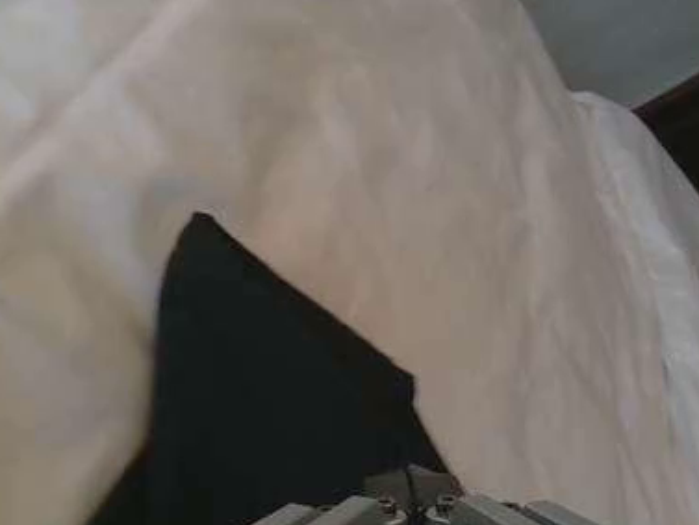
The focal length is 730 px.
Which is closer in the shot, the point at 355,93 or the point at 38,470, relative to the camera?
the point at 38,470

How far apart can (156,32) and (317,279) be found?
0.148m

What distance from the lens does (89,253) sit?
280 millimetres

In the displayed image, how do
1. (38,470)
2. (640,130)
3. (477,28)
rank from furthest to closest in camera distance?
(640,130), (477,28), (38,470)

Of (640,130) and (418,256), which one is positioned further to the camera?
(640,130)

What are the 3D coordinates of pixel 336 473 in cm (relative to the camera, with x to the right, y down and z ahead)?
(-0.6, 10.0, 33.9)

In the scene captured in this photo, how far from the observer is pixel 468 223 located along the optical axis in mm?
618

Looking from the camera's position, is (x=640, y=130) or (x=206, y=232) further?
(x=640, y=130)

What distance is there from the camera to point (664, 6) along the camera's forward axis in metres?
3.232

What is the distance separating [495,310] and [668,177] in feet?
3.445

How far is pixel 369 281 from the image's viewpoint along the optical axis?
0.447 metres

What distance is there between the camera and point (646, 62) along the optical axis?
3382mm

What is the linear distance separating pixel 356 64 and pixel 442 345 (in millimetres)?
233

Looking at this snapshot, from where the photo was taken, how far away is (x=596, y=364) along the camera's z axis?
2.398ft

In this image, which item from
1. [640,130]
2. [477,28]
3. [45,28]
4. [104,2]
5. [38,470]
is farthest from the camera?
[640,130]

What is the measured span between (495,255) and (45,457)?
477 mm

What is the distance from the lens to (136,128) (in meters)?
0.326

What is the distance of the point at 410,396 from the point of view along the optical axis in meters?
0.418

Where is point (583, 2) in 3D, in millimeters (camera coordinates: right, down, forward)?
(1028, -1135, 3274)

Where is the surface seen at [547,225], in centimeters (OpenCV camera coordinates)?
(21.5, -3.9, 79.1)

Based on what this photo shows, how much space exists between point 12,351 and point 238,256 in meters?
0.134

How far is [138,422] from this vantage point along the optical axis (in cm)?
26.5

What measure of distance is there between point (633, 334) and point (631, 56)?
284.4 centimetres
